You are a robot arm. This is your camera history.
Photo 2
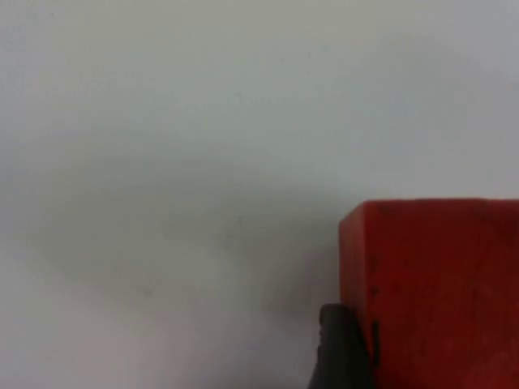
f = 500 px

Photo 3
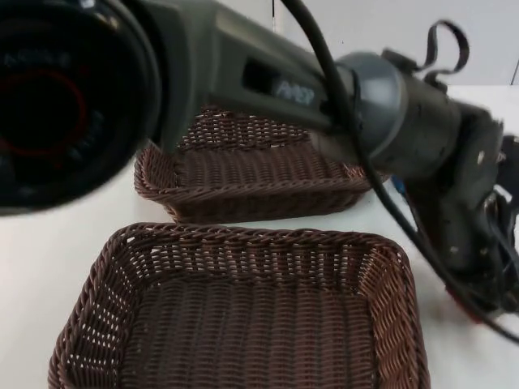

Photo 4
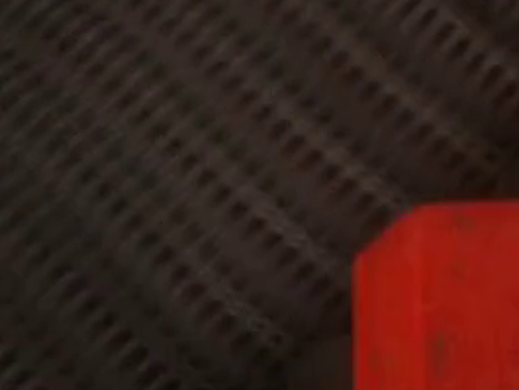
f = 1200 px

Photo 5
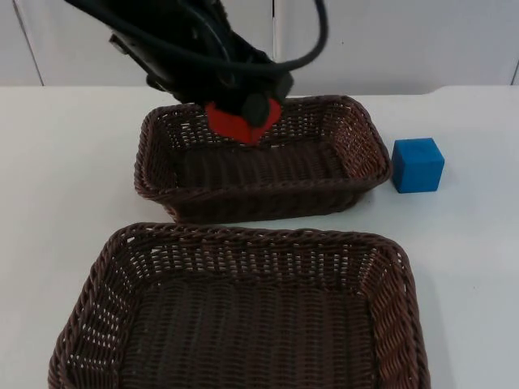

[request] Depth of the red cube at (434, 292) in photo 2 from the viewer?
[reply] 9.1 centimeters from the camera.
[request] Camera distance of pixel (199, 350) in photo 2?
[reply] The camera is 14.6 centimeters from pixel (199, 350) in photo 2.
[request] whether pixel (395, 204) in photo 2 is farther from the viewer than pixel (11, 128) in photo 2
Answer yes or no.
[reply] No.
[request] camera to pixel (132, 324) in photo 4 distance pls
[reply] Estimated at 28.7 centimeters.
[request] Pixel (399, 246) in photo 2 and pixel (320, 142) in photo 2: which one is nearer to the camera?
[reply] Pixel (399, 246) in photo 2 is the nearer one.
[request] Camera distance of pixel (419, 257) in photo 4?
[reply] Estimated at 9.8 centimeters.
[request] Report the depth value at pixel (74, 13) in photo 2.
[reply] That's 15.5 centimeters.
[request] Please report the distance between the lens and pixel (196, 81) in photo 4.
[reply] Looks like 30.6 centimeters.
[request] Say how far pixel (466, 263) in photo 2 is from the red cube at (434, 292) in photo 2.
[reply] Approximately 0.8 centimeters.
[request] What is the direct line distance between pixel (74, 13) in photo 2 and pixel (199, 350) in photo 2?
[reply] 10.9 centimeters or so.
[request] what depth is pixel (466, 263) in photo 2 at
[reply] Somewhere near 9.2 centimeters.
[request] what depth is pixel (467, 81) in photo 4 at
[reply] That's 31.3 centimeters.
